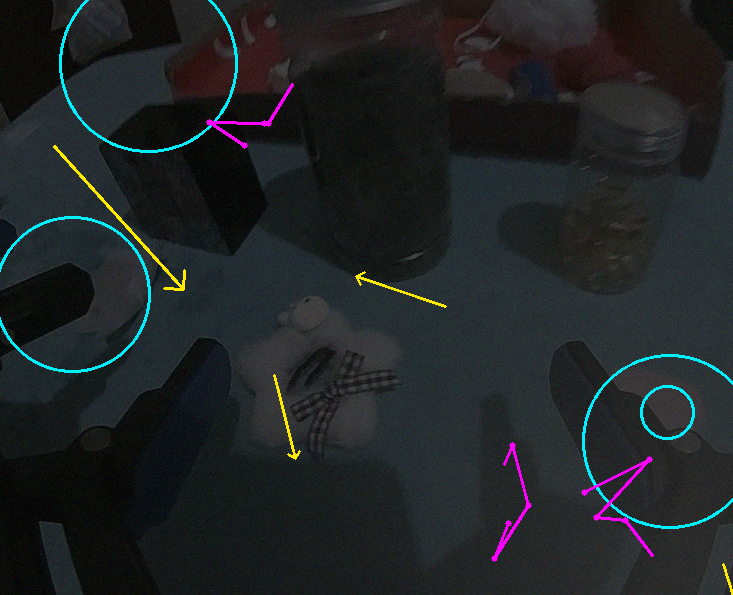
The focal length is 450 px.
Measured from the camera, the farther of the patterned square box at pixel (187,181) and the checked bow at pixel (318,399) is the patterned square box.
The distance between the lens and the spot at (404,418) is 0.15 m.
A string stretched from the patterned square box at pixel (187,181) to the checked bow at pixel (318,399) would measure 0.11 m.
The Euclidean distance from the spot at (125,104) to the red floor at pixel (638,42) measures 0.51 m.
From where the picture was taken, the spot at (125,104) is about 0.40 m away.
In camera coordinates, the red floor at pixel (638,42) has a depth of 0.29 m.
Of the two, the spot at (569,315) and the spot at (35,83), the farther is the spot at (35,83).
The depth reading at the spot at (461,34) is 0.35 m.
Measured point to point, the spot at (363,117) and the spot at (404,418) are 0.10 m apart.
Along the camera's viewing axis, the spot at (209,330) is 0.19 m out.
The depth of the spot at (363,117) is 0.14 m.
